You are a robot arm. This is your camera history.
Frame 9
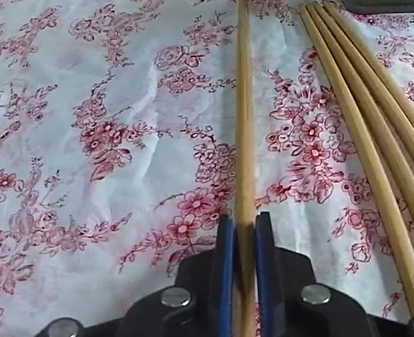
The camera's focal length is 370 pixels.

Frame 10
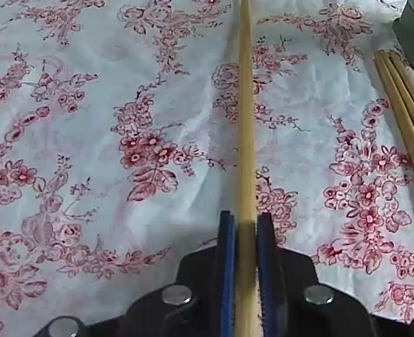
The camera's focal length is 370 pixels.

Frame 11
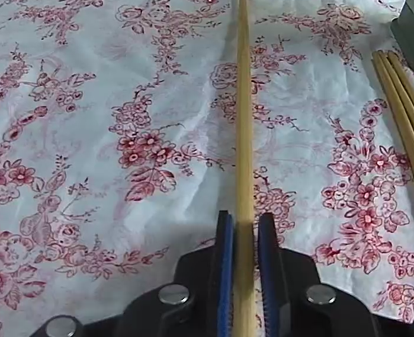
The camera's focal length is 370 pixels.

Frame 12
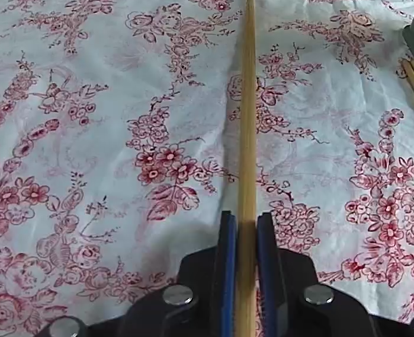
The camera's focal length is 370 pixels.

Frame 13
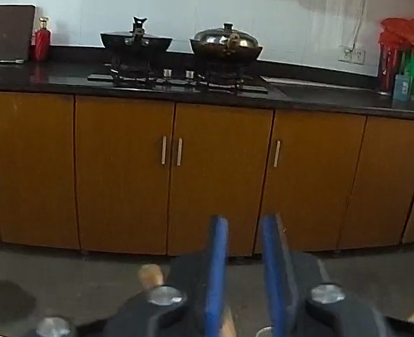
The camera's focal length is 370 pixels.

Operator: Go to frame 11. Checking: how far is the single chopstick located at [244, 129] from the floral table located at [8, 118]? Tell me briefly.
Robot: Roughly 4.4 inches.
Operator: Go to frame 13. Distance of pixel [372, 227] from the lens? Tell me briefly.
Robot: 63.9 inches, roughly.
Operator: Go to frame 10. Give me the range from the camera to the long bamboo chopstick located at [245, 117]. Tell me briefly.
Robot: 6.3 inches, roughly.
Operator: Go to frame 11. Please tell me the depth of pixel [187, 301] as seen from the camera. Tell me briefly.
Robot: Depth: 3.1 inches.
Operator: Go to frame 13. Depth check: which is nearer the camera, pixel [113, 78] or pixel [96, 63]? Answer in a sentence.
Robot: It looks like pixel [113, 78] is nearer.
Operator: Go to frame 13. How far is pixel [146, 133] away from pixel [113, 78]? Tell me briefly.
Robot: 10.8 inches or so.
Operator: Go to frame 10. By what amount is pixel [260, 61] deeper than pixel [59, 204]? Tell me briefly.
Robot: Just about 2.0 inches.
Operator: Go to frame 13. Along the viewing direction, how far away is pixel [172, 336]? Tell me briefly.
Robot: Roughly 2.6 inches.
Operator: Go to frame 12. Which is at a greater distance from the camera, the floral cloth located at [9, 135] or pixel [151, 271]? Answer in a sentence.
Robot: The floral cloth located at [9, 135] is more distant.
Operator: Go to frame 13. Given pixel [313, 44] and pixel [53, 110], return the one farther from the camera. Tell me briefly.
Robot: pixel [313, 44]
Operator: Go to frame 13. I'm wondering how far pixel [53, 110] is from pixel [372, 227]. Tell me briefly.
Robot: Straight line: 59.3 inches.
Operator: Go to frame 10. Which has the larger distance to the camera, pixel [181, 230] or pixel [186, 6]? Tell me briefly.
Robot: Looks like pixel [186, 6].
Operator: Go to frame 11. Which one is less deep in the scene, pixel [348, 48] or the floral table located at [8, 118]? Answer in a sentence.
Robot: The floral table located at [8, 118] is nearer.
